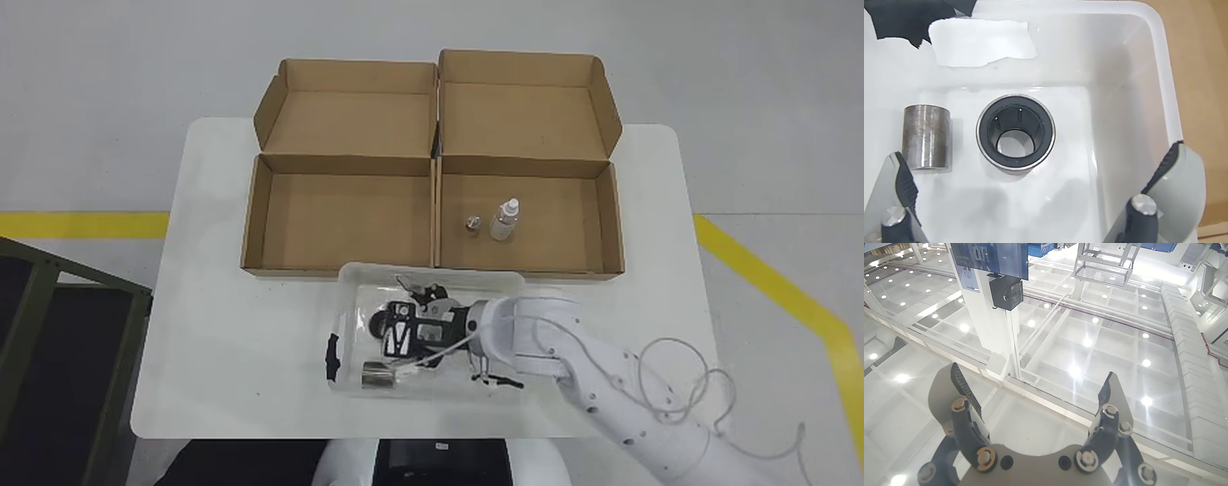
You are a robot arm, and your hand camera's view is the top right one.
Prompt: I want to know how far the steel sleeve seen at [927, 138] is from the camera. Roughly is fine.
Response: Approx. 18 cm

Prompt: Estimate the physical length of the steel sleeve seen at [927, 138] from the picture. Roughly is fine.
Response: Approx. 5 cm

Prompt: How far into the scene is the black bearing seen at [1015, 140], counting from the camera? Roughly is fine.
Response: Approx. 22 cm

